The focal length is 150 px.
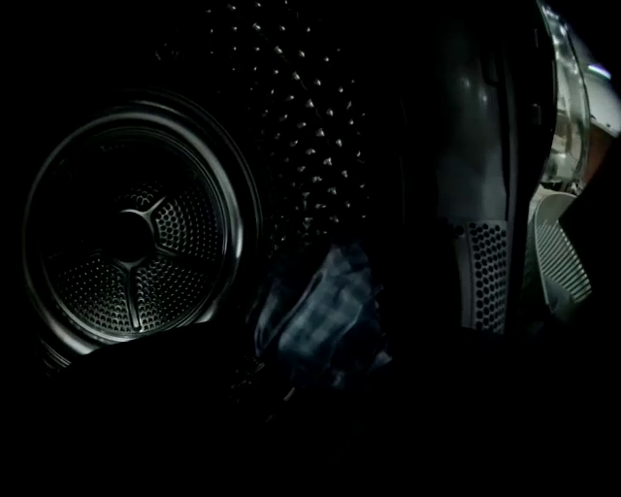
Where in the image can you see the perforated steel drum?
[135, 253]

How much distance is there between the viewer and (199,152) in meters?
0.219

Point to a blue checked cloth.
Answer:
(316, 316)

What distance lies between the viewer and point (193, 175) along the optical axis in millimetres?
245
